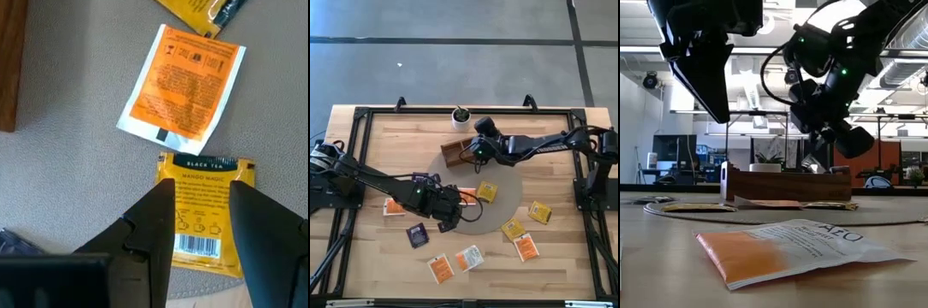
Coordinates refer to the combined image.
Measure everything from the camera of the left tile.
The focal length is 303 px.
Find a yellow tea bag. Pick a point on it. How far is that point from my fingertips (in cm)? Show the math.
Where the fingertips would meet: at (207, 196), depth ≈ 11.0 cm
Yellow tea bag: at (203, 217), depth ≈ 20.2 cm
Ahead = object depth - fingertip depth = 20.2 - 11.0 = 9.2 cm
Right of the fingertips ≈ 0.6 cm
Down from the fingertips ≈ 3.0 cm
Straight-line distance = √(ahead² + right² + down²) = √(9.2² + 0.6² + 3.0²) = 9.7 cm
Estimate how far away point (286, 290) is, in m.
0.065
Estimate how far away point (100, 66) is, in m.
0.231
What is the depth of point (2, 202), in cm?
23.6
